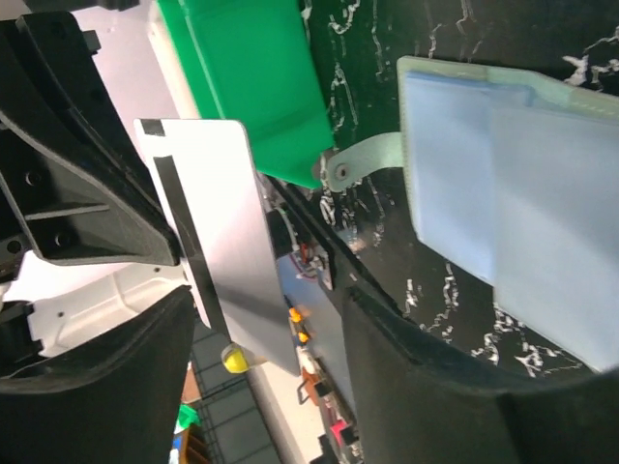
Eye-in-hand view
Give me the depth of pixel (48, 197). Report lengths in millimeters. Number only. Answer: 174
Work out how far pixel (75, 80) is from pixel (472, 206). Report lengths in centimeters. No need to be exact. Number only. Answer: 18
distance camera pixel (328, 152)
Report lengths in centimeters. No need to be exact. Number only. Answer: 34
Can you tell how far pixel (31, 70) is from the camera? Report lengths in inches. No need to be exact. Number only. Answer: 6
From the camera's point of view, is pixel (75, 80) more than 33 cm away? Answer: No.
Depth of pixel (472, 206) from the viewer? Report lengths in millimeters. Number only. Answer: 196
